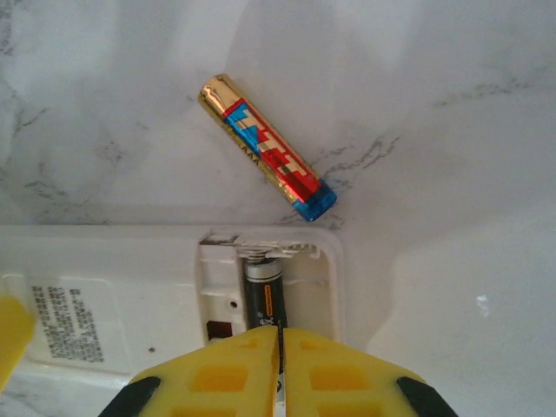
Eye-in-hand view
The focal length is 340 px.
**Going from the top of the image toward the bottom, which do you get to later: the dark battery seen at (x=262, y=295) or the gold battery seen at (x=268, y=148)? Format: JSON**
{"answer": "the dark battery"}

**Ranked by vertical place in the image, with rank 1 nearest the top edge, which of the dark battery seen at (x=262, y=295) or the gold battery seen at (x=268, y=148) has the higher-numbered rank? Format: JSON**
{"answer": "the dark battery"}

